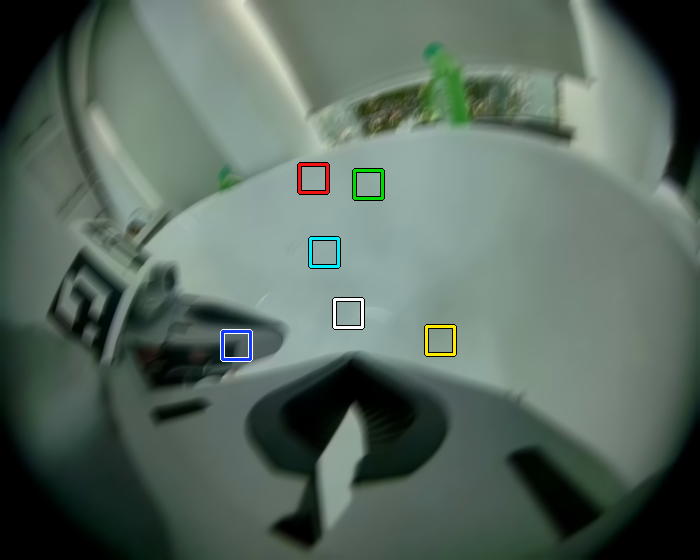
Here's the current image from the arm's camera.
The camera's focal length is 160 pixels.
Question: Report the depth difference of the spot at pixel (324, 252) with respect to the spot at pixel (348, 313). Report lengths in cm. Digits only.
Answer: -6.0

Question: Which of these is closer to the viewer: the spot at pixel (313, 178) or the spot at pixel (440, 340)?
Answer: spot at pixel (313, 178)

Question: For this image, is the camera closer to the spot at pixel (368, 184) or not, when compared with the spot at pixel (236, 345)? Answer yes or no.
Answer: No

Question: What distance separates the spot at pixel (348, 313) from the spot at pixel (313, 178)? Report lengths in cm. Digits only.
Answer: 32.9

